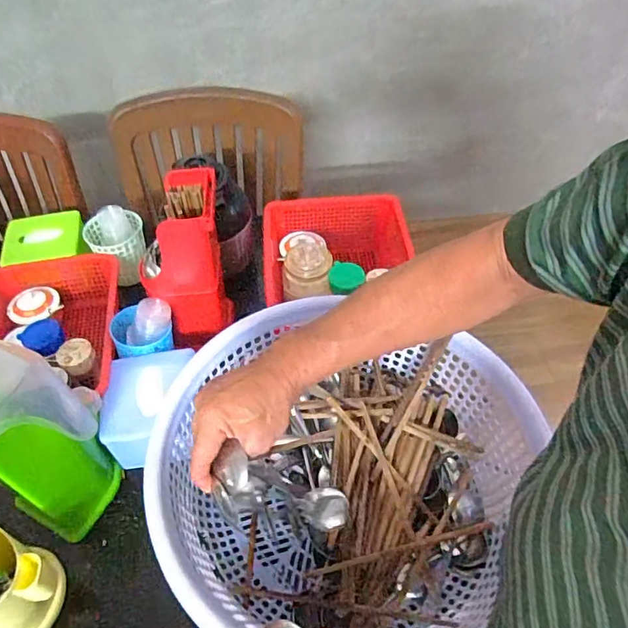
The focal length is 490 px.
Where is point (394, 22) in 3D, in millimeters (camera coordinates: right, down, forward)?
(209, -786, 1381)

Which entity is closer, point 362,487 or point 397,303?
point 397,303

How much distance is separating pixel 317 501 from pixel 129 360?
1.056 ft

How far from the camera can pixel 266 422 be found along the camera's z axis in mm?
435

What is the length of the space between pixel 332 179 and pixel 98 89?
0.846 metres

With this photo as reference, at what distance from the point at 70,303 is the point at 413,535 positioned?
65.8cm

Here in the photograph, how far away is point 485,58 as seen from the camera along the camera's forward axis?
1496mm

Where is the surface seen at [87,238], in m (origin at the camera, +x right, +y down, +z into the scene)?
(-0.391, -0.129, 0.818)

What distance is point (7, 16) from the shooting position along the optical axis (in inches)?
52.08

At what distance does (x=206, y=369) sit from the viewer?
2.049 ft

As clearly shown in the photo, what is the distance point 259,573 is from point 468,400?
341mm

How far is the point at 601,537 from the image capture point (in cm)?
27.8

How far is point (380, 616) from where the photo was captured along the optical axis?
1.759ft

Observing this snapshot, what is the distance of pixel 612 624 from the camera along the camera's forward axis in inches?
9.95

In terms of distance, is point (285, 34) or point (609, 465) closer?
point (609, 465)

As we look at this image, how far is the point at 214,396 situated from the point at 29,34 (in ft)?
4.912

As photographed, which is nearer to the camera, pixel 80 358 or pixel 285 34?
pixel 80 358

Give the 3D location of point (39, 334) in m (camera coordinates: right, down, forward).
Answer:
(-0.404, 0.030, 0.691)

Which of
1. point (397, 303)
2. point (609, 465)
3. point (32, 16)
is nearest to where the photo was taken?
point (609, 465)

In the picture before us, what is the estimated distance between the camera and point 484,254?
1.422ft

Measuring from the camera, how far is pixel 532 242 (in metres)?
0.374

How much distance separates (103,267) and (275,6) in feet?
3.300

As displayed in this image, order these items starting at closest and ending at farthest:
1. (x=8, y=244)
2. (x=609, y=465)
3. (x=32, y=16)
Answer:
(x=609, y=465) → (x=8, y=244) → (x=32, y=16)
